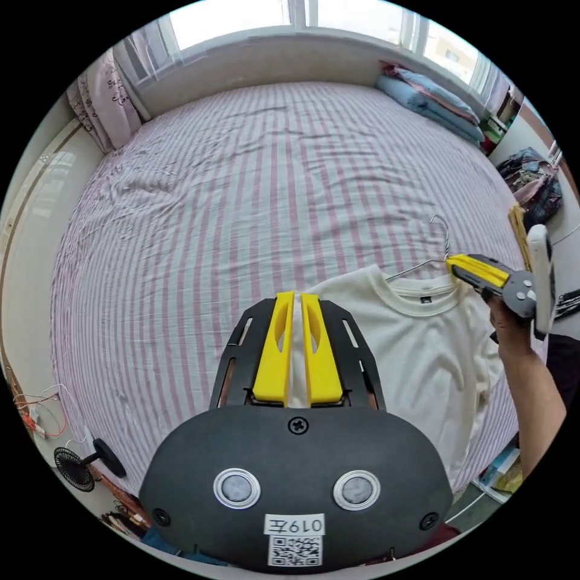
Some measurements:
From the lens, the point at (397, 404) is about 9.5 in away.
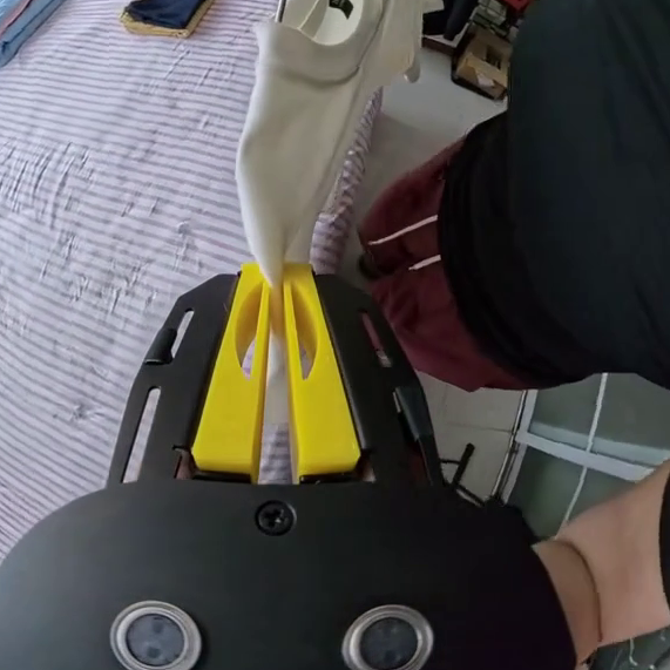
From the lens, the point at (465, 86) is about 73.0 in away.
